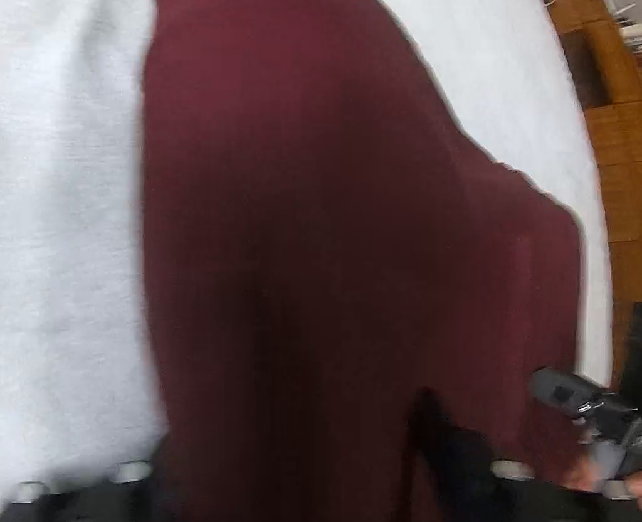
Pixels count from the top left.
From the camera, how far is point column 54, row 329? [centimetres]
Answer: 8.4 centimetres or so.
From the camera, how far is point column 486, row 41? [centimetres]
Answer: 36.3 centimetres or so.
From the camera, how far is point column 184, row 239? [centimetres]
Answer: 9.2 centimetres or so.
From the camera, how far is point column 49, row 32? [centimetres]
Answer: 8.7 centimetres or so.
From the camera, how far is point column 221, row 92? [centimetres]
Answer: 9.8 centimetres or so.
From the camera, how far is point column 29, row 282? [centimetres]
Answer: 8.1 centimetres or so.
